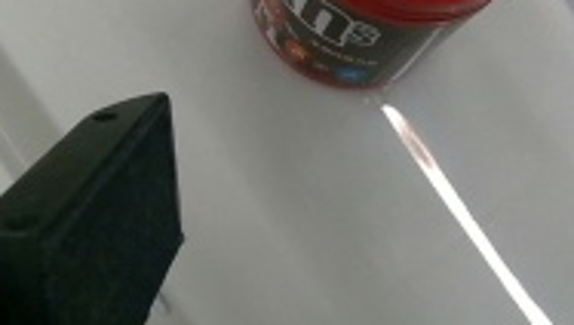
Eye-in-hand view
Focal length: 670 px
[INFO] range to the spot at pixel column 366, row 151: 213 millimetres
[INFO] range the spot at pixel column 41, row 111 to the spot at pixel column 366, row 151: 97 millimetres
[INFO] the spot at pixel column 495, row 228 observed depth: 215 millimetres
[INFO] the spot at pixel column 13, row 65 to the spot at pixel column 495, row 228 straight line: 156 millimetres
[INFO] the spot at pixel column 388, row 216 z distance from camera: 211 millimetres
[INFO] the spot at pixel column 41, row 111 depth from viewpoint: 201 millimetres
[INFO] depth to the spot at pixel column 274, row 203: 206 millimetres
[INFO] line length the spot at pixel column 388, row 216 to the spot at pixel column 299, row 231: 28 millimetres
